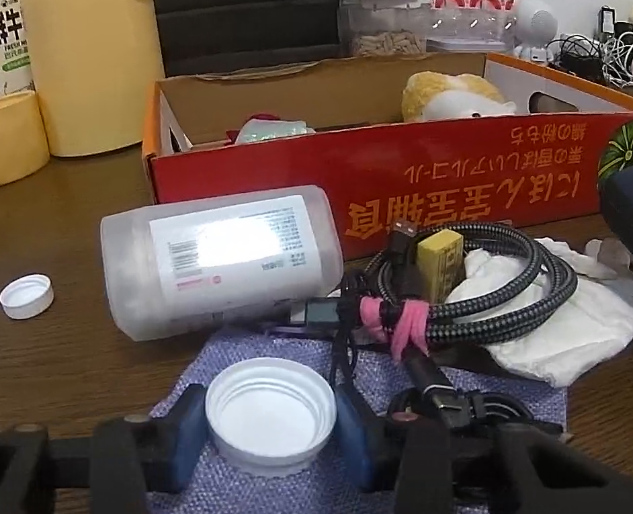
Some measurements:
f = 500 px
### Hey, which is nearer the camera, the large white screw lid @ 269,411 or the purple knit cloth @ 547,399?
large white screw lid

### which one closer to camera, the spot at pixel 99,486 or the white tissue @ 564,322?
spot at pixel 99,486

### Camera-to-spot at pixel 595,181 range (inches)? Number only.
11.0

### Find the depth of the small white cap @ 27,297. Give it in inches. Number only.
9.1

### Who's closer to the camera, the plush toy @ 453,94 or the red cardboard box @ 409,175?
red cardboard box

